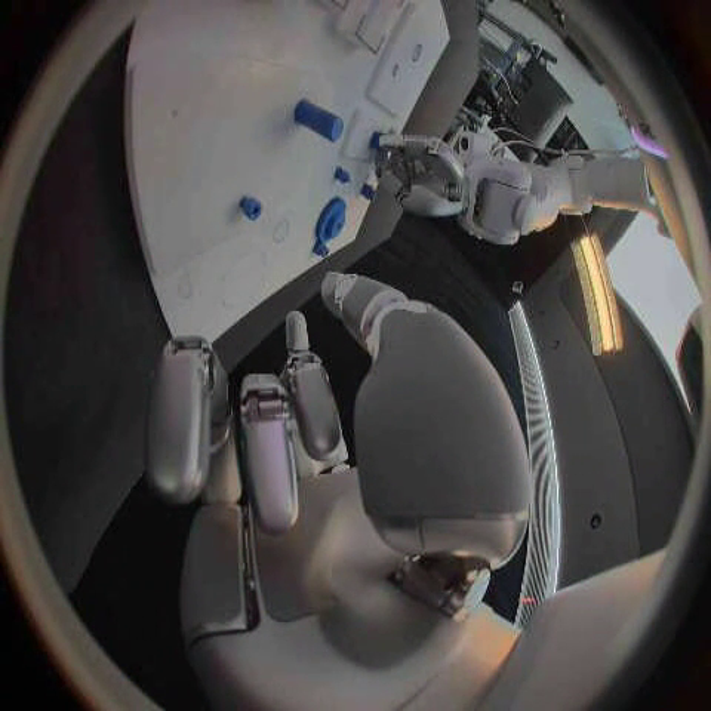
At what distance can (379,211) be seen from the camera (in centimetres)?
47.4

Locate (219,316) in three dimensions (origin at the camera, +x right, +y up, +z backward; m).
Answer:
(-0.142, 0.034, -0.192)

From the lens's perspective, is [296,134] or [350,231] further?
[350,231]

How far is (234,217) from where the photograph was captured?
0.128 meters

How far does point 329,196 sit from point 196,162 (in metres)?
0.196

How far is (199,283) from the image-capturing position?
141 mm

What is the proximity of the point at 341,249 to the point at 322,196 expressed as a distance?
0.193 metres

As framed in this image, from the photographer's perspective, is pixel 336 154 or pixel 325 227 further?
pixel 325 227

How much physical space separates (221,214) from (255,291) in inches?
4.67

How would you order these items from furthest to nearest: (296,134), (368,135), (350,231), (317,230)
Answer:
(350,231)
(317,230)
(368,135)
(296,134)

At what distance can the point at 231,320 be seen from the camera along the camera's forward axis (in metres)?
0.218

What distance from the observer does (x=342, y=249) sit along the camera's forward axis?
42.6 centimetres

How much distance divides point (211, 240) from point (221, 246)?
2.2cm

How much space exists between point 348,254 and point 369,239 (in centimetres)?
11.8

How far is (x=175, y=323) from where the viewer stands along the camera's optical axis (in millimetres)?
140

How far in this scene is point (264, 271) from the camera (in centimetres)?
22.3

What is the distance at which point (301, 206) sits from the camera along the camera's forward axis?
0.204 meters

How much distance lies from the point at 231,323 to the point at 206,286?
73 millimetres

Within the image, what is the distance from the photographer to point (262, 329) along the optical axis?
0.318 m

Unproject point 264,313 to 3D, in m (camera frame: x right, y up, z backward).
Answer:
(-0.130, 0.051, -0.290)

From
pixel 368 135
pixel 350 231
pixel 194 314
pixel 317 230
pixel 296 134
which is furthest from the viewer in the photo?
pixel 350 231

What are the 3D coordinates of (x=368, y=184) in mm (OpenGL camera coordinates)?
(33, 238, -302)

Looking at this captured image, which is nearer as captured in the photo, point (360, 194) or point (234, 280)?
point (234, 280)
